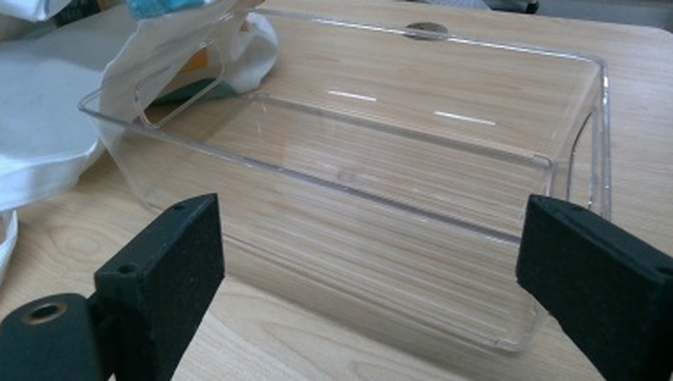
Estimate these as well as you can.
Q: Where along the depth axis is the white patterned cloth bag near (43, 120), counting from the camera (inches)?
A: 12.3
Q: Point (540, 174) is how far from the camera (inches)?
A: 10.3
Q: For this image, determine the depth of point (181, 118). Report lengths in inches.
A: 13.1
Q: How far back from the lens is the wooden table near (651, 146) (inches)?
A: 10.9
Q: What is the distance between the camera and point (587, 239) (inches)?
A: 3.0
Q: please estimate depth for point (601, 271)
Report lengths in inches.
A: 2.9
